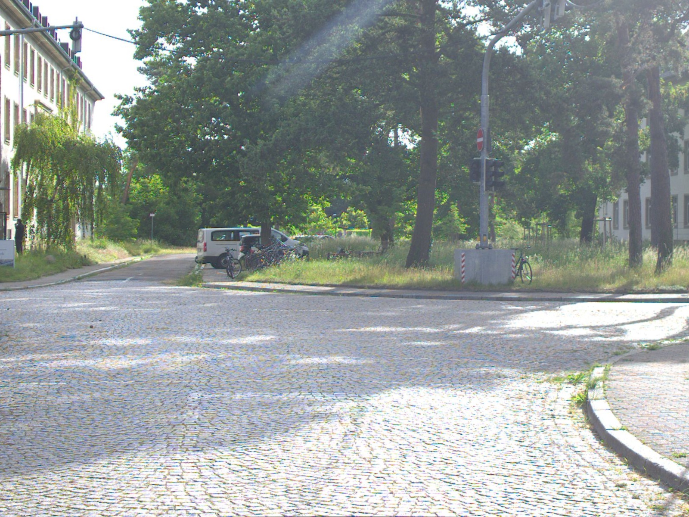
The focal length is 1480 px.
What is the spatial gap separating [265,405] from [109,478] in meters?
3.93

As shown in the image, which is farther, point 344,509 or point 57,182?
point 57,182

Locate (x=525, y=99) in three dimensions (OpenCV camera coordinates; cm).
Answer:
(507, -443, 4138)

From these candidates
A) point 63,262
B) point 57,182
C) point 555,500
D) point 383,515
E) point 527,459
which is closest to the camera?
point 383,515

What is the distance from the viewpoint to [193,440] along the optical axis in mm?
10874

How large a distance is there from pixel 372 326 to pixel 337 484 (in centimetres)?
1522

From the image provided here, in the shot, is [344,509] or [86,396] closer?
[344,509]

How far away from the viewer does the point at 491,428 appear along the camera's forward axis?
12.1m

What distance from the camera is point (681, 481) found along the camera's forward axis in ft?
30.4

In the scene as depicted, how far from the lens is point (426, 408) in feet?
43.4

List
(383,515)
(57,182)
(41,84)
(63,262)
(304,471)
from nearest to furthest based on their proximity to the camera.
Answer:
1. (383,515)
2. (304,471)
3. (63,262)
4. (57,182)
5. (41,84)

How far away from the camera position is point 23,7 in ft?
224

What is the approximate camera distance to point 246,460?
985 centimetres

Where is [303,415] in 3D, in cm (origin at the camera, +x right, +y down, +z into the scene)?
(-34, 131, 1241)

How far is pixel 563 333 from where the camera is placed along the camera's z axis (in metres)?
23.5

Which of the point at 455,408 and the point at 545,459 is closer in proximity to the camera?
the point at 545,459

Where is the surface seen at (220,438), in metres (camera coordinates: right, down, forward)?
(-0.92, 1.33, 10.91)

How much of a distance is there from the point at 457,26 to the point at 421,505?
3739 centimetres

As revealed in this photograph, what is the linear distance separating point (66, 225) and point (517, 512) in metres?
61.5

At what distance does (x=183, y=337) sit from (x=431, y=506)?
12.8 metres

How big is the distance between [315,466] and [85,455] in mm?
1651

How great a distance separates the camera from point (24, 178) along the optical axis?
230ft

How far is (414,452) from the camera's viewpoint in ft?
34.9
